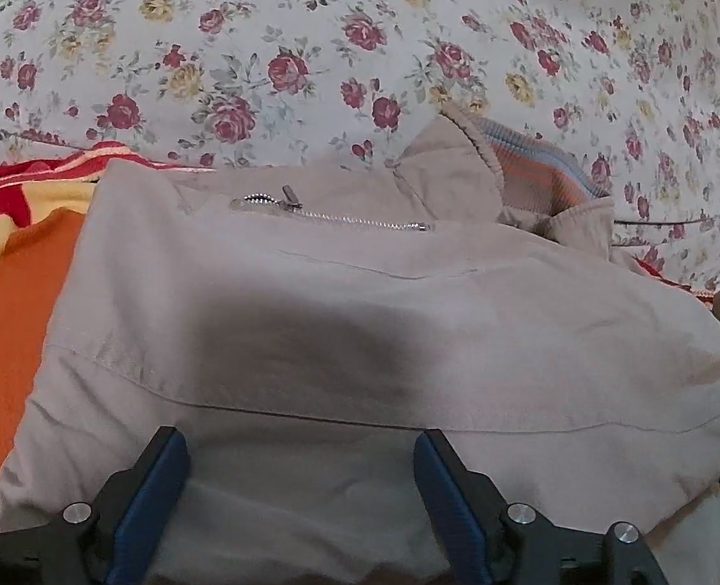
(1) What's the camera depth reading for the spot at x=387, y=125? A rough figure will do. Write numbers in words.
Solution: Twenty-three centimetres
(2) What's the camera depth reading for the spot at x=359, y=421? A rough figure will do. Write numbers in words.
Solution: Eleven centimetres
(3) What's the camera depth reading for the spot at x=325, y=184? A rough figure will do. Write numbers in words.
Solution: Twenty-one centimetres
